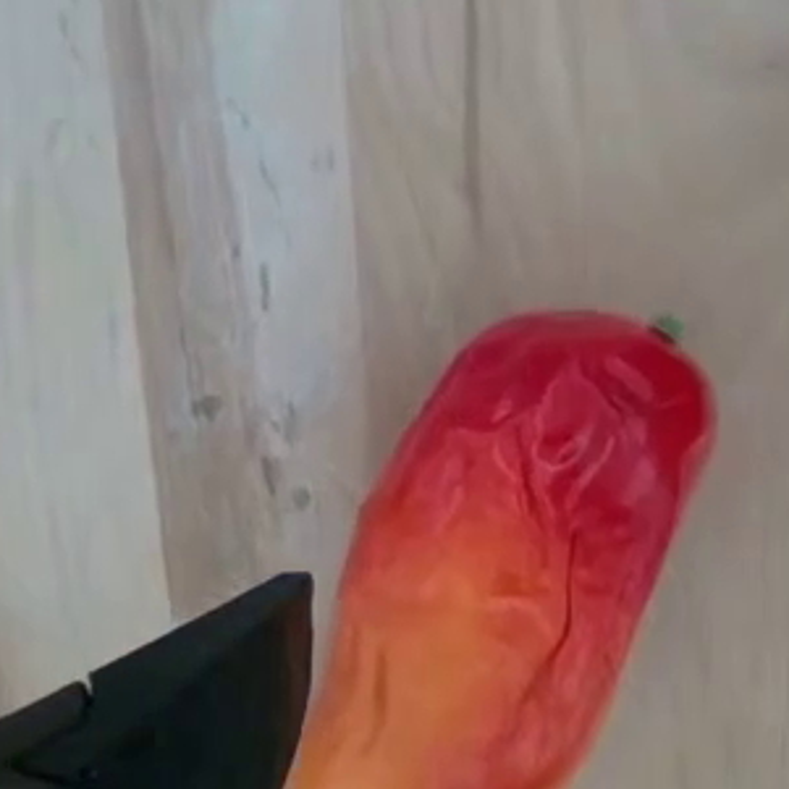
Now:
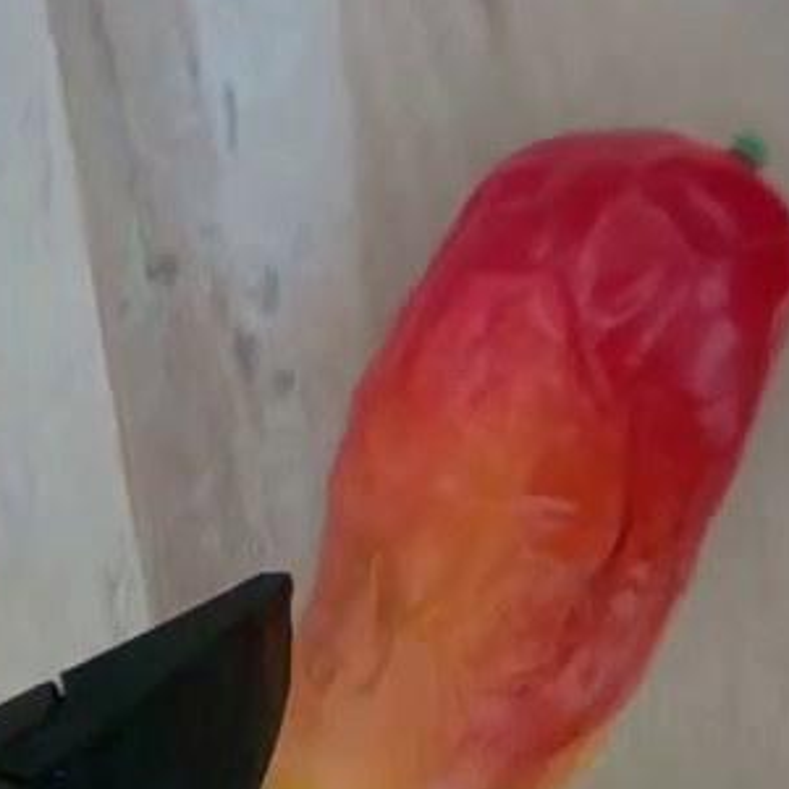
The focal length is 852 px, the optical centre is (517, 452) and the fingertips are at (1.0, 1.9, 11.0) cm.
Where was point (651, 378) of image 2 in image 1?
[588, 509]
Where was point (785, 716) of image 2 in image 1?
[726, 785]
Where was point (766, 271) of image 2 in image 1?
[676, 425]
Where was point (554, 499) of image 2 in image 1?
[514, 602]
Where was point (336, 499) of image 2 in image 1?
[344, 596]
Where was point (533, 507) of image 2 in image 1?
[497, 608]
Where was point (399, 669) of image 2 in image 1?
[391, 737]
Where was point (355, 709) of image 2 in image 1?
[355, 770]
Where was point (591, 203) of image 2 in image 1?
[540, 376]
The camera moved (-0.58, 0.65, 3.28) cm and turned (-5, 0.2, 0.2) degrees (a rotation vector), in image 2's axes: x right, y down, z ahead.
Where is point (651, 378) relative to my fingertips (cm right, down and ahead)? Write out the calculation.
In image 1: (588, 509)
Lens distortion: small
With the camera's turn undone = (588, 509) rotated by (5, -0.2, -0.2) degrees = (585, 434)
Shift in x = 585 - 651 = -66 px
Pixels from centre = 585 - 517 = 68 px
Depth = (focal length * move right - pixels from centre * move ahead) / shift = (852 * (-0.58) - 68 * 3.28) / (-66) = (-494.16 - 223.04) / (-66) = -717.2 / (-66) = 10.9 cm
Right of the camera = (x - centre x) * depth / focal length = (651 - 517) * 10.9 / 852 = 1.7 cm
Down from the camera = (y - centre y) * depth / focal length = (378 - 452) * 10.9 / 852 = -0.9 cm
From the fingertips = (right, down, depth) - fingertips = (1.7, -0.9, 10.9) - (1.0, 1.9, 11.0) = (0.7, -2.8, -0.1) cm
Would closing now pinch that exact spot? no
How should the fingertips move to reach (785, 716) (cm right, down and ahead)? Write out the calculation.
In image 1: (726, 785)
Lens distortion: small
With the camera's turn undone = (726, 785) rotated by (5, -0.2, -0.2) degrees = (718, 701)
Shift in x = 718 - 785 = -67 px
Pixels from centre = 718 - 517 = 201 px
Depth = (focal length * move right - pixels from centre * move ahead) / shift = (852 * (-0.58) - 201 * 3.28) / (-67) = (-494.16 - 659.28) / (-67) = -1153.44 / (-67) = 17.2 cm
Right of the camera = (x - centre x) * depth / focal length = (785 - 517) * 17.2 / 852 = 5.4 cm
Down from the camera = (y - centre y) * depth / focal length = (716 - 452) * 17.2 / 852 = 5.3 cm
From the fingertips = (right, down, depth) - fingertips = (5.4, 5.3, 17.2) - (1.0, 1.9, 11.0) = (4.4, 3.4, 6.2) cm
Would closing now pinch that exact spot? no
